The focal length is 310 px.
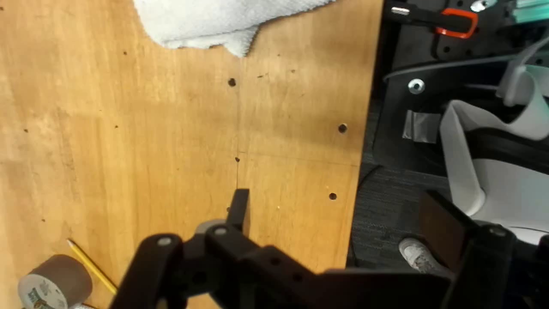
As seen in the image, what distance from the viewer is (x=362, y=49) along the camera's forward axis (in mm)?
316

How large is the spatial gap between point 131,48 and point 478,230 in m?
0.38

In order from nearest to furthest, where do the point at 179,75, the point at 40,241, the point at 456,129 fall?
the point at 456,129 → the point at 179,75 → the point at 40,241

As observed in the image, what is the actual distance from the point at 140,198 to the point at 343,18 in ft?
1.11

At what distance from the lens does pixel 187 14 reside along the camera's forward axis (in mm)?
328

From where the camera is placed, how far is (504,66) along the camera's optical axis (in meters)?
0.36

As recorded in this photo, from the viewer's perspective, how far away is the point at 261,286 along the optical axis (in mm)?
87

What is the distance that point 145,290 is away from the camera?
85 millimetres

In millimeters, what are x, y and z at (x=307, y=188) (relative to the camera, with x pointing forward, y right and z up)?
(370, 37, -38)

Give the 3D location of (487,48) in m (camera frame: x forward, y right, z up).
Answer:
(0.374, 0.251, 0.128)

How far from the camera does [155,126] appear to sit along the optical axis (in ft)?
1.28

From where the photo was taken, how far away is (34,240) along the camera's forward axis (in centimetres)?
49.5

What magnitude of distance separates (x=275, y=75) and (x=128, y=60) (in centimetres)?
17.8

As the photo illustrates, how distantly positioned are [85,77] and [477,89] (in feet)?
1.61

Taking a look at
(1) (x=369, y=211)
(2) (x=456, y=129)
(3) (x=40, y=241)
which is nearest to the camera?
(2) (x=456, y=129)

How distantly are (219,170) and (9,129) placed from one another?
312 mm

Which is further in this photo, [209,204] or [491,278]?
[209,204]

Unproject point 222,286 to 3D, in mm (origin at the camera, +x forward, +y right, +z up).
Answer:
(116, -19, -48)

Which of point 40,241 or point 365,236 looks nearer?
point 40,241

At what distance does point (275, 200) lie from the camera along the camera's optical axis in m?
0.38

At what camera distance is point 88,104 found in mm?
402

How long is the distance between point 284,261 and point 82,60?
1.334 feet

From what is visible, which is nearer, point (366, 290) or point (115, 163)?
point (366, 290)
